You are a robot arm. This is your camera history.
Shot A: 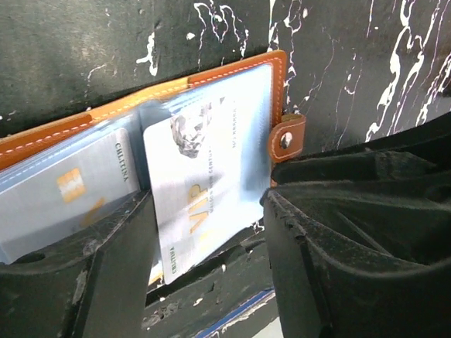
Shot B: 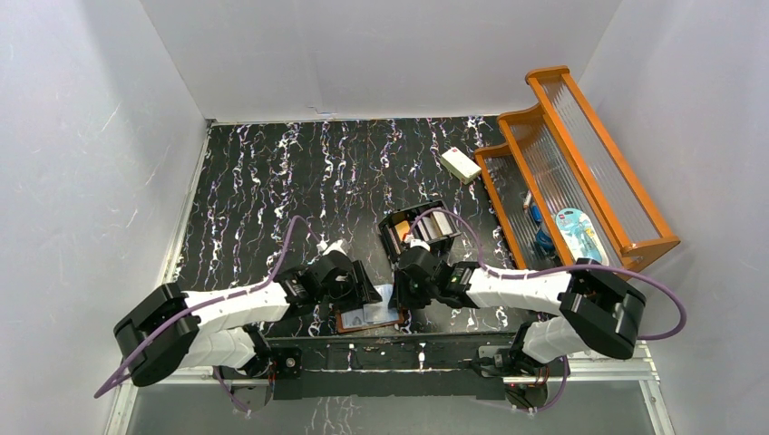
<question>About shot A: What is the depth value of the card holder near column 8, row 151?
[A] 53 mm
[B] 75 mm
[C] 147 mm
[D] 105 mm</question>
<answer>D</answer>
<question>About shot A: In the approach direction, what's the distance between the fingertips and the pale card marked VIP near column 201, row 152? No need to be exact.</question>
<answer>13 mm</answer>
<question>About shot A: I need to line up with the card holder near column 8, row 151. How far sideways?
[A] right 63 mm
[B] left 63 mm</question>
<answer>B</answer>
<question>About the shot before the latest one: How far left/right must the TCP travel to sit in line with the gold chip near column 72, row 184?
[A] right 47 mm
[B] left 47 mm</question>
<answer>B</answer>
